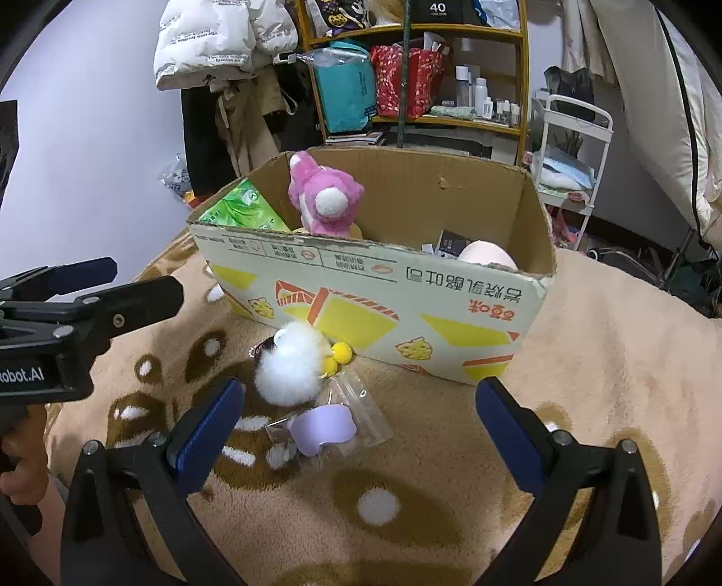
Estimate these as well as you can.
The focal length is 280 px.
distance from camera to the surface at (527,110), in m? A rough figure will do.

0.56m, roughly.

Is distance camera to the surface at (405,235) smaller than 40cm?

yes

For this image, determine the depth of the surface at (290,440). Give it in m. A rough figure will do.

Its depth is about 0.18m.

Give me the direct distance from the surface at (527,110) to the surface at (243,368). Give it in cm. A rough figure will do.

approx 91cm

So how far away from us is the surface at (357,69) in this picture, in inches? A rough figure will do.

Depth: 25in.

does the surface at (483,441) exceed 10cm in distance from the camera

yes

